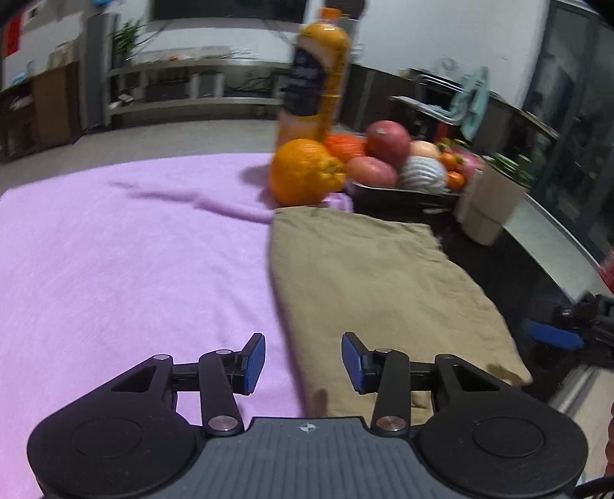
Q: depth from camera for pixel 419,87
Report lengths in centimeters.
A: The depth is 201.7 cm.
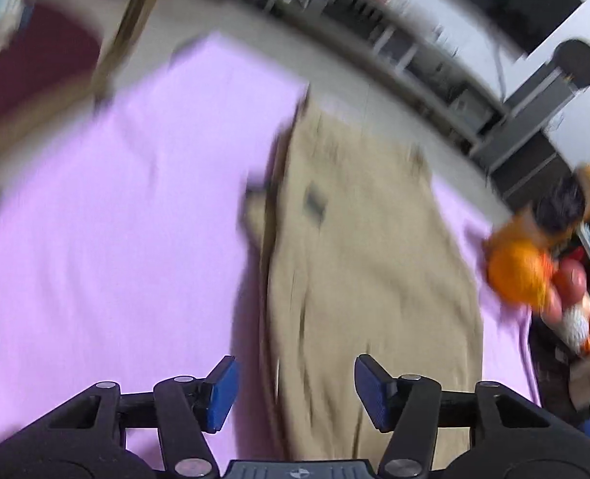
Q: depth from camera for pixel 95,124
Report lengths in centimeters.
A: The depth is 30.8 cm.
